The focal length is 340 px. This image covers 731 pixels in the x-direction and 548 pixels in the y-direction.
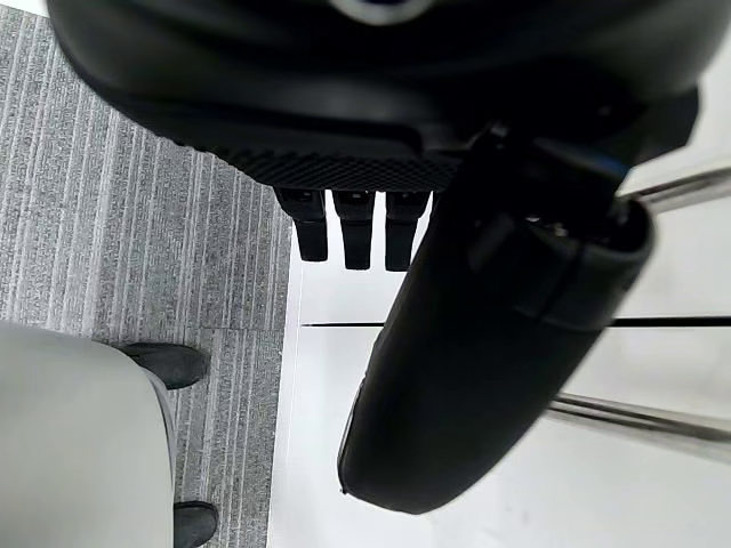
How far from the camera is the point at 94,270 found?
1.572ft

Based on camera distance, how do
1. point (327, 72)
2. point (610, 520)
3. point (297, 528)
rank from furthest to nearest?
1. point (297, 528)
2. point (610, 520)
3. point (327, 72)

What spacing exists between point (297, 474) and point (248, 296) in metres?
0.284

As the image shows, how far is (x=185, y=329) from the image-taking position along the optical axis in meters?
0.524

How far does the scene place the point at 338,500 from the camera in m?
0.325

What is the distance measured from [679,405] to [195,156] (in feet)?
2.087

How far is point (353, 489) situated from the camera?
0.075m

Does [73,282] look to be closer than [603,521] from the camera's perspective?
No

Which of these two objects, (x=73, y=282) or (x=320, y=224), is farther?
(x=73, y=282)

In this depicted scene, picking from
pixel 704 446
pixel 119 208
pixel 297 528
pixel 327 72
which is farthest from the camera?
pixel 119 208

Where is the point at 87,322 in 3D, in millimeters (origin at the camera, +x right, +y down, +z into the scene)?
(-410, 45, 473)

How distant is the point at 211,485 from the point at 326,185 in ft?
1.984

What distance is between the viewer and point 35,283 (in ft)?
1.479

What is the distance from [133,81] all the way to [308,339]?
43.3 cm

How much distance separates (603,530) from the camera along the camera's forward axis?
118 mm

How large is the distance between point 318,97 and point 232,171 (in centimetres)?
60.0

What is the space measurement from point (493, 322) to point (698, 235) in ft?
0.317

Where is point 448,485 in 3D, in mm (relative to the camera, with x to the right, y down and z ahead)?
(14, 41, 71)

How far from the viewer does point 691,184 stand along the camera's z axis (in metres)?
0.098

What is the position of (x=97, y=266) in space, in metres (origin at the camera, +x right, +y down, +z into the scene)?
(-0.402, -0.034, 0.482)

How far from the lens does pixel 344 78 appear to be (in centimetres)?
4.2

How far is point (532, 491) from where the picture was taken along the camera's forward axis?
0.471 ft

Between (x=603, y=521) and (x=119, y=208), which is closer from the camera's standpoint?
(x=603, y=521)
